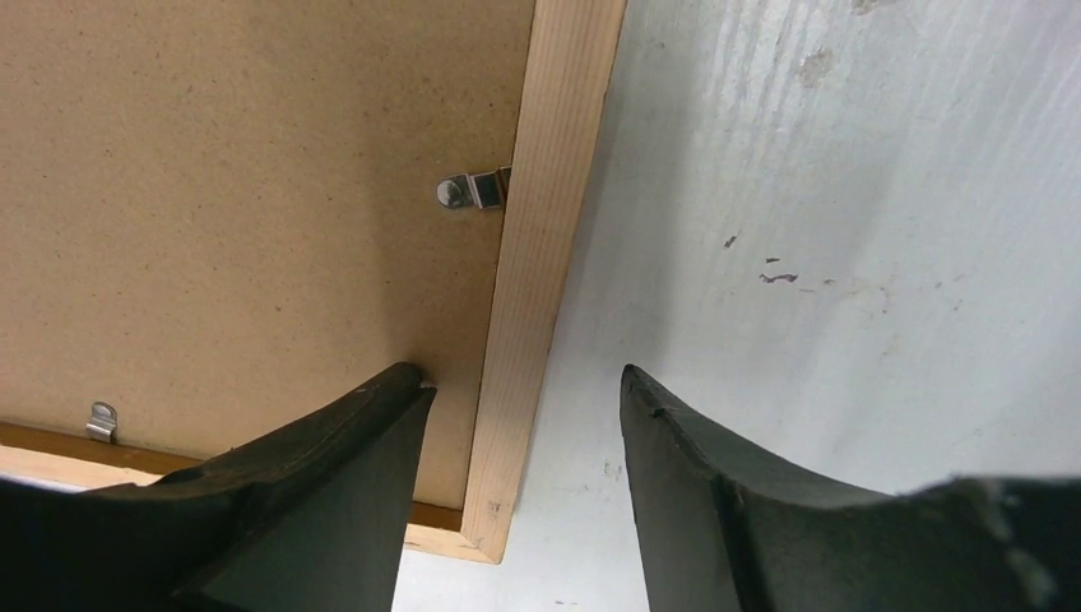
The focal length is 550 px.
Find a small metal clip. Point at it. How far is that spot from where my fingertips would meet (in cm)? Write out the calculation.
Where the fingertips would meet: pixel (518, 375), depth ~ 14.9 cm
Small metal clip: pixel (467, 190), depth ~ 12.8 cm
Forward = object depth - fingertip depth = 12.8 - 14.9 = -2.1 cm
Right of the fingertips ~ -1.1 cm
Down from the fingertips ~ -4.5 cm
Total distance = sqrt(forward**2 + right**2 + down**2) = sqrt((-2.1)**2 + (-1.1)**2 + (-4.5)**2) = 5.1 cm
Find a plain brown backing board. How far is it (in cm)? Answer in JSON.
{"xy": [241, 262], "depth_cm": 14.5}
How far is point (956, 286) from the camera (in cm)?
13.2
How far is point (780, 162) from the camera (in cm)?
11.9
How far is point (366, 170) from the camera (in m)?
0.13
